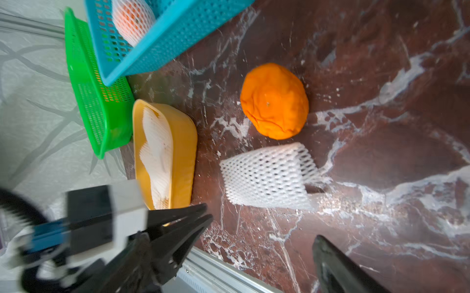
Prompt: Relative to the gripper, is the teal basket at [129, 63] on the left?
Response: yes

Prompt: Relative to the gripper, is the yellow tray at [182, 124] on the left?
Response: yes

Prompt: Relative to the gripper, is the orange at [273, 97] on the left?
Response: no

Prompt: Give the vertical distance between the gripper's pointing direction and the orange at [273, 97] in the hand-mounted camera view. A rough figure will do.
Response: 0.06 m up

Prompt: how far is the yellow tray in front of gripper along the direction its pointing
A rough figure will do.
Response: 0.22 m

